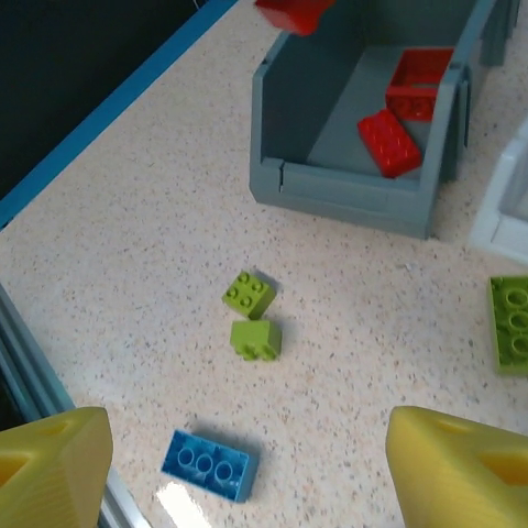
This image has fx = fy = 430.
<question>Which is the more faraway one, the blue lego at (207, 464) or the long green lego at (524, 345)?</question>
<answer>I'd go with the blue lego.</answer>
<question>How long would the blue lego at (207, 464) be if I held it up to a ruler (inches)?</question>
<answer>I'd put the blue lego at (207, 464) at 2.6 inches.</answer>
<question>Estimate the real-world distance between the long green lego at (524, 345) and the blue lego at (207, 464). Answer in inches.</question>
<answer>Roughly 9.0 inches in a straight line.</answer>
